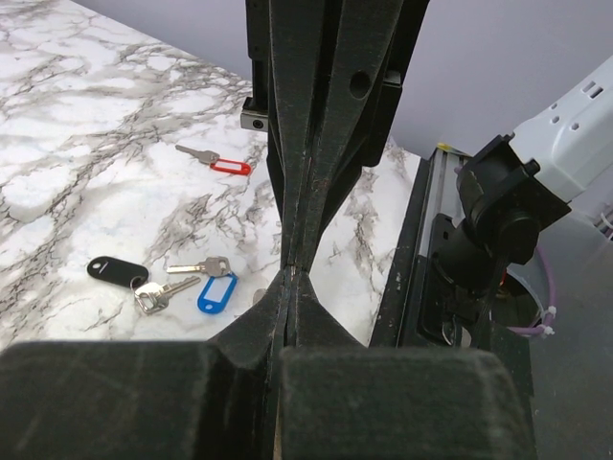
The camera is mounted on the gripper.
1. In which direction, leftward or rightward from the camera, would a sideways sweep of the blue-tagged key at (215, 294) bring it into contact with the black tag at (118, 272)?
Leftward.
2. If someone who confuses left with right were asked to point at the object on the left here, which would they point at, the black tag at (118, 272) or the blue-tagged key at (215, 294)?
The blue-tagged key.
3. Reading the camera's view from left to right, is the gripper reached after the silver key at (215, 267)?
Yes.
